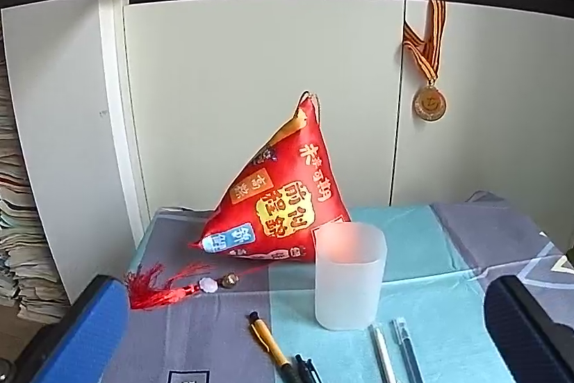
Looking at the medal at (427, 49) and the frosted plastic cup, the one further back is the medal.
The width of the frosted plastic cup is 6.4 cm.
